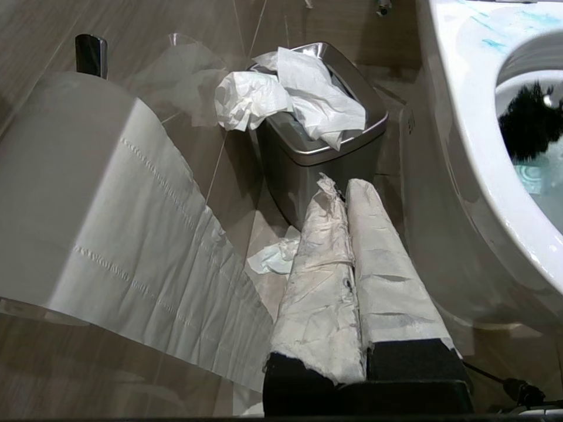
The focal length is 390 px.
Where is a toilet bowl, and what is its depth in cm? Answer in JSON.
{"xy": [545, 235], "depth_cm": 35.6}
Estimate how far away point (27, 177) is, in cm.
14.8
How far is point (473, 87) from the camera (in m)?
0.452
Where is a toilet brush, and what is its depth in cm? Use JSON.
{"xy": [537, 119], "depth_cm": 56.9}
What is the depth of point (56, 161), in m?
0.153
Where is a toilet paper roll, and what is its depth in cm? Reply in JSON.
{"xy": [84, 236], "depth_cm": 15.3}
